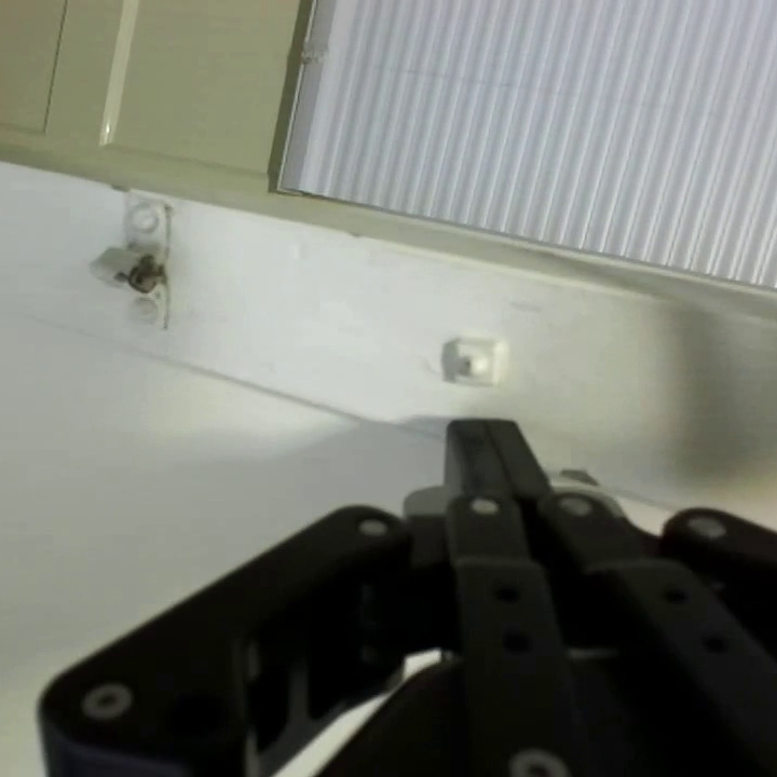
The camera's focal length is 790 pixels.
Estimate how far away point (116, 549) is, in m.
0.22
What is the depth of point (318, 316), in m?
0.18
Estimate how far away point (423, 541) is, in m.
0.13
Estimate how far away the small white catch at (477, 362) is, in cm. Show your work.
Real size ≈ 1.3 cm
Edges: (441, 362), (505, 362)
Apparent size = 505 - 441 = 64 px
Depth = focal length × real size / apparent size = 790 × 1.3 / 64 = 16.0 cm
